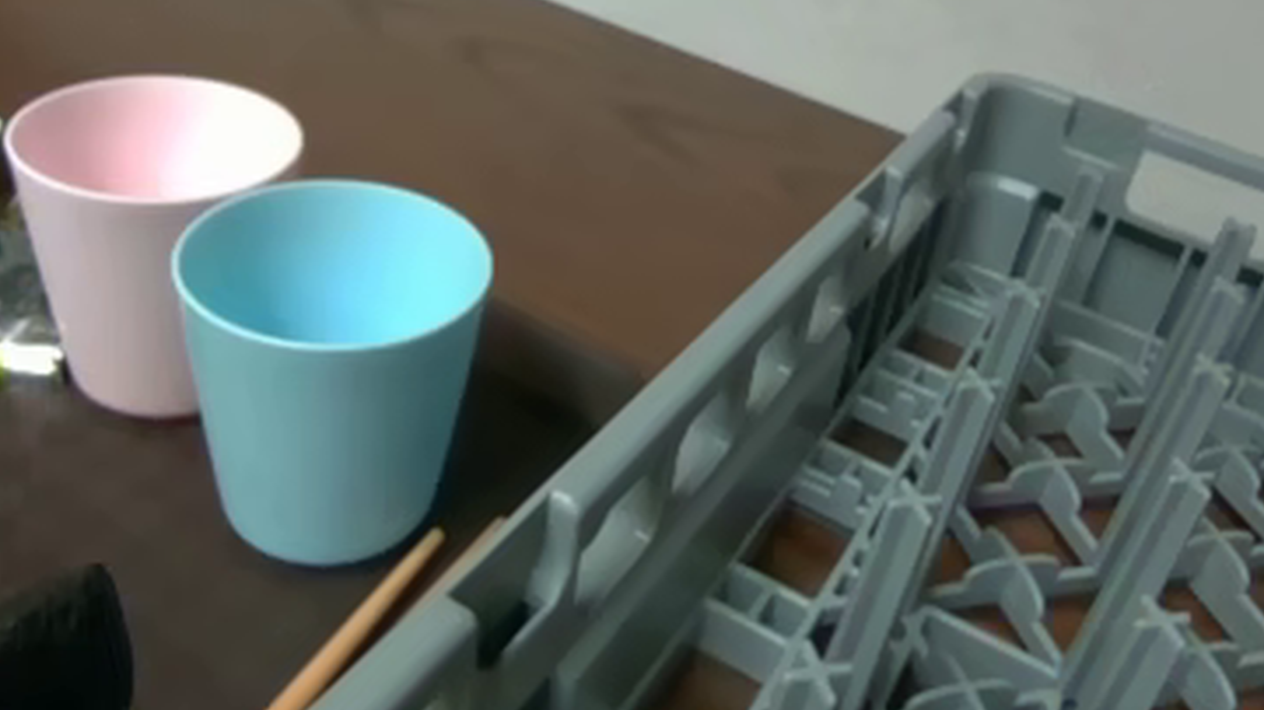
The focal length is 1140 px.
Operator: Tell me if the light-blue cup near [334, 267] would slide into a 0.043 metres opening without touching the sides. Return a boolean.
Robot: false
